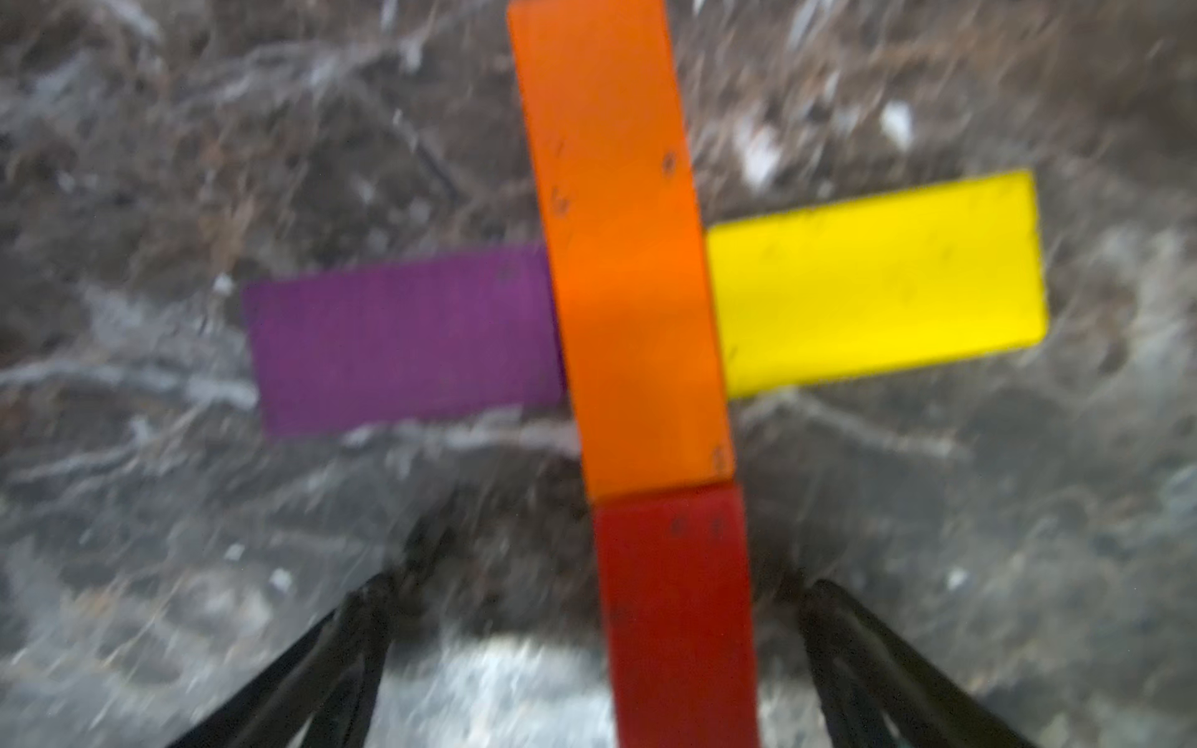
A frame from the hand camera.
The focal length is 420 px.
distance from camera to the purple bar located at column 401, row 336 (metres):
0.080
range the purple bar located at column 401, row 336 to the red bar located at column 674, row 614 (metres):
0.073
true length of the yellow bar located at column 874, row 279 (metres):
0.061
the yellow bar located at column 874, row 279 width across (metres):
0.031
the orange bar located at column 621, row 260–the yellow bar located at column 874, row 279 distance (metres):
0.047
